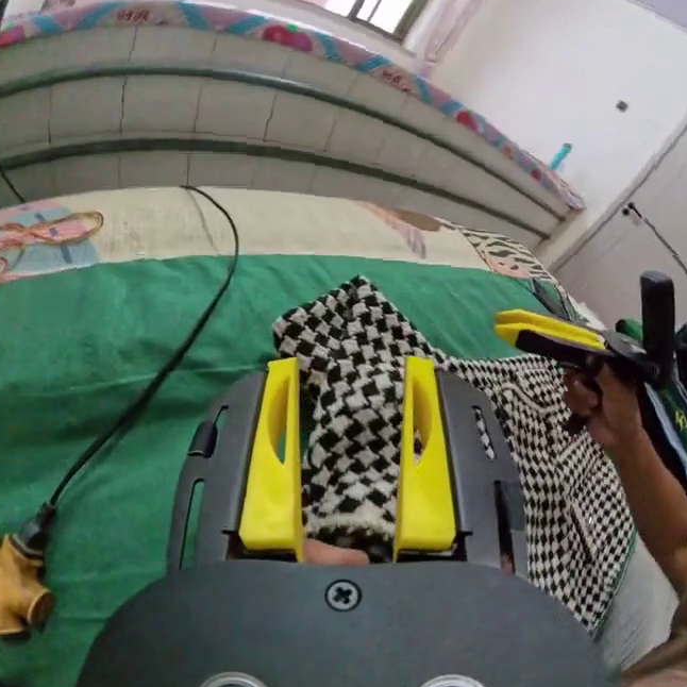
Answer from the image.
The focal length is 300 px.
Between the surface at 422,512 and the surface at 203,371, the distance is 27.2 cm.
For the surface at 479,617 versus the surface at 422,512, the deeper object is the surface at 422,512.
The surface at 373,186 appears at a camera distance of 122.4 cm.
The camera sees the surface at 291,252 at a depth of 46.6 cm.
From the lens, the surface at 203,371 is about 28.4 cm away.
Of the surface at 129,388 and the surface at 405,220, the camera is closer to the surface at 129,388.
